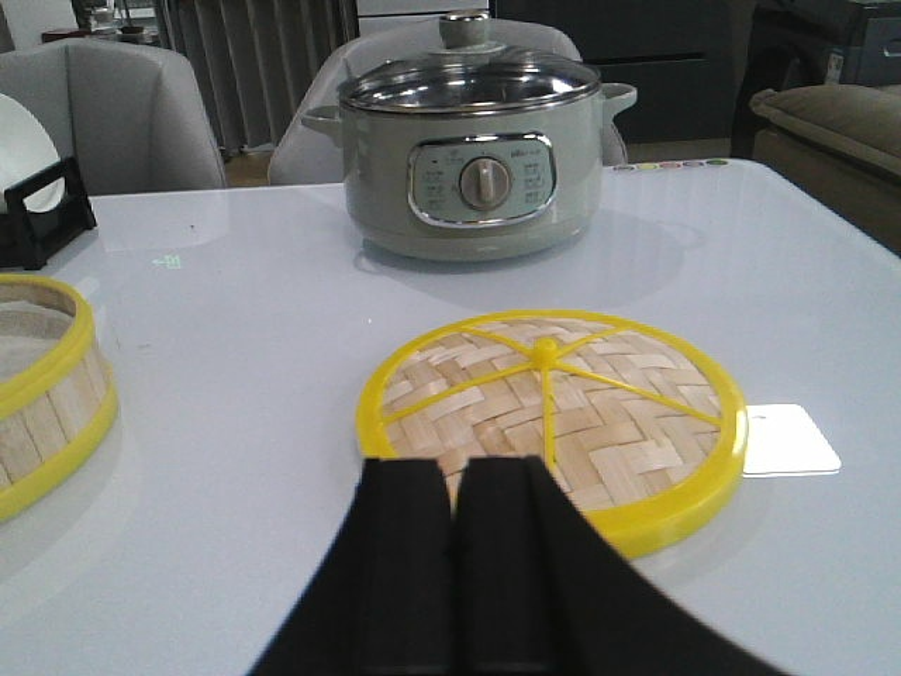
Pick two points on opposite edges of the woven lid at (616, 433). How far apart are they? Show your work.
Physical span ≈ 21.6 cm
Endpoints: (394, 354), (739, 477)
Apparent span = sqrt((739 - 394)^2 + (477 - 354)^2) = 366 px
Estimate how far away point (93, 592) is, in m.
0.324
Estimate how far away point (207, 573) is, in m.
0.329
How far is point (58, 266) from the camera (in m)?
0.680
